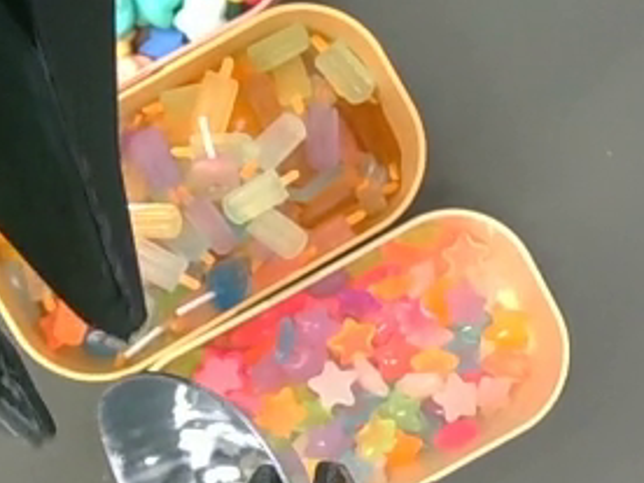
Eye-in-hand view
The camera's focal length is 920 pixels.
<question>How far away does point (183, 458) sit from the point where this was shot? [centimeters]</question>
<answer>Approximately 14.6 cm.</answer>
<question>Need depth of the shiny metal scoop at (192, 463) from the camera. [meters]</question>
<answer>Somewhere near 0.146 m.</answer>
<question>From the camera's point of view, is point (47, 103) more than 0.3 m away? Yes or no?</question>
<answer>No</answer>
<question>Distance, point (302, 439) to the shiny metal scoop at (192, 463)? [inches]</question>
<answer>The distance is about 10.4 in.</answer>
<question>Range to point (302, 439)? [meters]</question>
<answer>0.405 m.</answer>
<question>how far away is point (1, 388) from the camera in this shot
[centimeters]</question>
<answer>Close to 12.6 cm.</answer>
